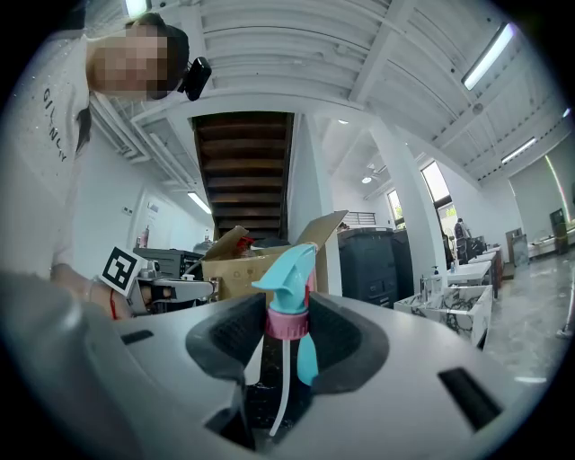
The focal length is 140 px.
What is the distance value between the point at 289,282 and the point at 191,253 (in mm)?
1016

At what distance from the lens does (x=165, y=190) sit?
7.491 feet

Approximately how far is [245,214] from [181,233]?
2.15 metres

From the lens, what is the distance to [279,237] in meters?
2.61

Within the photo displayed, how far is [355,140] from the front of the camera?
159.88 inches

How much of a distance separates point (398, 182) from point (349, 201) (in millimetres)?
5578

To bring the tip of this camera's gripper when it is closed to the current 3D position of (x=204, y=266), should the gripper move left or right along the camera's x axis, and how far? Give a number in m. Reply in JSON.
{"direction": "left", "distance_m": 0.365}

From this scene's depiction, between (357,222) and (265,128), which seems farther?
(357,222)

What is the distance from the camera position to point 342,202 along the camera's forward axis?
613.3 centimetres

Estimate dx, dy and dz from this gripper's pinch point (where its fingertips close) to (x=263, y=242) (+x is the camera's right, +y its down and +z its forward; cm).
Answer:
(-24.7, 9.6, 135.6)

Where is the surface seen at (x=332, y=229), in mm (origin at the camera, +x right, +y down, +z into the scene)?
(212, 5, 607)

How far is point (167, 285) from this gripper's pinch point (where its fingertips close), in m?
0.19

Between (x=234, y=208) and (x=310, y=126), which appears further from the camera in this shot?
(x=234, y=208)

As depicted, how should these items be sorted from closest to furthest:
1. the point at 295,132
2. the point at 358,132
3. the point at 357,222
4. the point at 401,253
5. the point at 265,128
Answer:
the point at 401,253, the point at 265,128, the point at 295,132, the point at 358,132, the point at 357,222

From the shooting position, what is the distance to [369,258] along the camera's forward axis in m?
0.96

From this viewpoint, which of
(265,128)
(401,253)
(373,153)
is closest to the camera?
(401,253)

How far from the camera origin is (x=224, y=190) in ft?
6.53

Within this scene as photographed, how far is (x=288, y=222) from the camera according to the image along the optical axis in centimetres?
251.7

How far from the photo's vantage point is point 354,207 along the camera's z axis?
20.113ft

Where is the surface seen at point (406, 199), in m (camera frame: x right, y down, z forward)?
(1.064, -0.255, 0.963)

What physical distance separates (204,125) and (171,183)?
1.60 m

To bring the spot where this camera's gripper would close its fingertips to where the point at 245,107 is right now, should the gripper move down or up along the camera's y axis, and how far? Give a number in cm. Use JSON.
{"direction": "up", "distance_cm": 134.3}

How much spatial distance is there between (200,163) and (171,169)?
0.73 m

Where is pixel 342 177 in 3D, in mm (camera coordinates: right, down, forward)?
(2713, -2483, 6089)

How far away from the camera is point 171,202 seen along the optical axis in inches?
98.80

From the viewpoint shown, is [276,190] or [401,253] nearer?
[401,253]

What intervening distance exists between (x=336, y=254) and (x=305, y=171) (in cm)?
90.7
